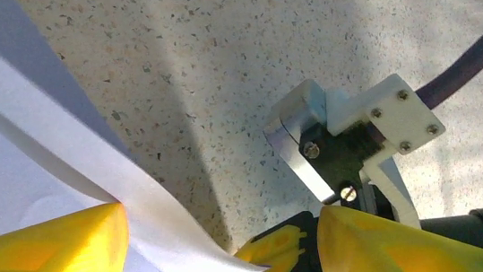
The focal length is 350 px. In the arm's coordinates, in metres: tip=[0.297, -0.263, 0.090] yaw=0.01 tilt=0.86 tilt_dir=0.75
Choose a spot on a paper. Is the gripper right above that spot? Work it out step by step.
Paper: at (65, 141)
Spot straight below the gripper: (114, 185)
Offset right in the image ≈ -0.020 m
Offset up in the image ≈ 0.019 m
Image right, in the arm's axes = (cos(yaw), sin(yaw)) = (cos(0.01), sin(0.01)) = (1.000, 0.010)
Image up, in the arm's axes = (-sin(yaw), cos(yaw)) = (-0.010, 1.000)
Move = offset right · image right + offset up · image up = -0.020 · (1.000, 0.010) + 0.019 · (-0.010, 1.000) = (-0.020, 0.019) m
Target = tip + move = (0.297, -0.263) + (-0.020, 0.019) = (0.277, -0.244) m
Distance to move = √((-0.020)² + 0.019²) = 0.028 m
Lined up (within 0.02 m)? 0.028 ≥ 0.02, so no
